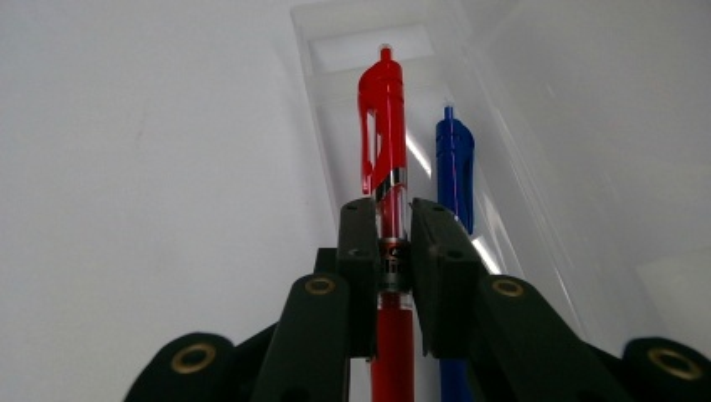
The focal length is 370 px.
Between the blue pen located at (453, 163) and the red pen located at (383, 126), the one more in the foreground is the red pen.
